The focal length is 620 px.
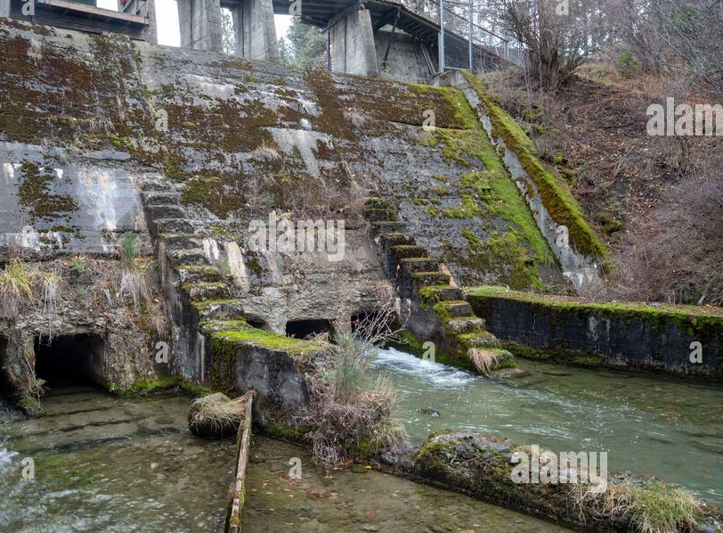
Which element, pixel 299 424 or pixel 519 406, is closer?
pixel 299 424

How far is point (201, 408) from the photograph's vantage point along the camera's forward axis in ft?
21.6

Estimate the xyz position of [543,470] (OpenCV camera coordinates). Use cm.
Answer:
(143, 162, 509)

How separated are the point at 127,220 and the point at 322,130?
5.16 m

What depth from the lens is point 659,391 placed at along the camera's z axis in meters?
8.80

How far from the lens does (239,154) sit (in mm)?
11148

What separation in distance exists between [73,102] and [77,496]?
23.0ft

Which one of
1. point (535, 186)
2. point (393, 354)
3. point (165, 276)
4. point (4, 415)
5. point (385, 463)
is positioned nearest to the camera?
point (385, 463)

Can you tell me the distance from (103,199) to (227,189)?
2206mm

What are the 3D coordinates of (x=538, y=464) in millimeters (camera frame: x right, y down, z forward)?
(1398, 1591, 5121)

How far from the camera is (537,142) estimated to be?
16801mm

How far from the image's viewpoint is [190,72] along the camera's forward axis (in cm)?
1194

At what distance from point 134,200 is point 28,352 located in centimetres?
294

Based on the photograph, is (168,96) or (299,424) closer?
(299,424)

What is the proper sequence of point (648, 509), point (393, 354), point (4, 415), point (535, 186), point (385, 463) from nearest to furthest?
point (648, 509)
point (385, 463)
point (4, 415)
point (393, 354)
point (535, 186)

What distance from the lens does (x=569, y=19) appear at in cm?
1940

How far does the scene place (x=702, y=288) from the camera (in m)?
10.9

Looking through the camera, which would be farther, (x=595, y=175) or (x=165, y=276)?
(x=595, y=175)

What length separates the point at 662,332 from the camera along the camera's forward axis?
952 cm

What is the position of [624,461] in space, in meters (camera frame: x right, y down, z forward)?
(2.50, 1.87, 6.23)

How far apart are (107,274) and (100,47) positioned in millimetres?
5214

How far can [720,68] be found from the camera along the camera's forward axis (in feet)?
42.0

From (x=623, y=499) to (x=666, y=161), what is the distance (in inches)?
544
